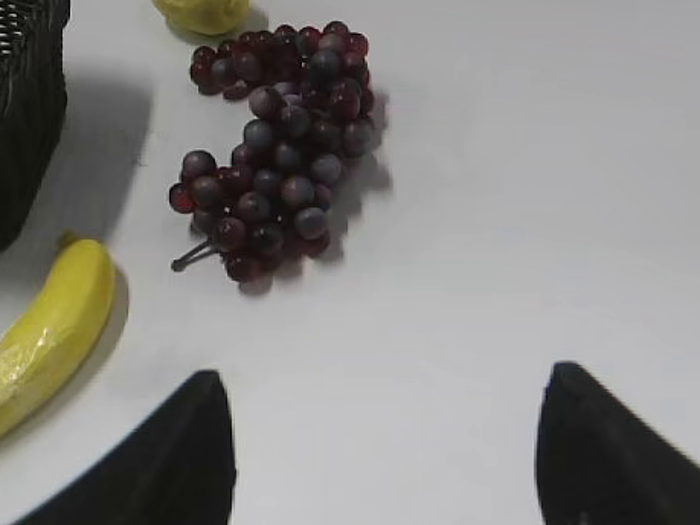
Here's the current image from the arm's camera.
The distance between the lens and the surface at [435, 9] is 0.582 metres.
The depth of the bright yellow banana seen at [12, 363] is 0.374 metres.
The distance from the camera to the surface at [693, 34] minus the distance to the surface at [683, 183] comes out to 0.096 metres.
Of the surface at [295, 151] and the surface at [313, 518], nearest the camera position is the surface at [313, 518].
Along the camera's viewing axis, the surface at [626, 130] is 0.481 metres out.
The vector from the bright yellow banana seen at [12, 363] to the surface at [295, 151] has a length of 0.179 metres.
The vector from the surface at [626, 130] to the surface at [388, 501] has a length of 0.289 metres.
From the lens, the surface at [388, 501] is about 0.344 metres away.
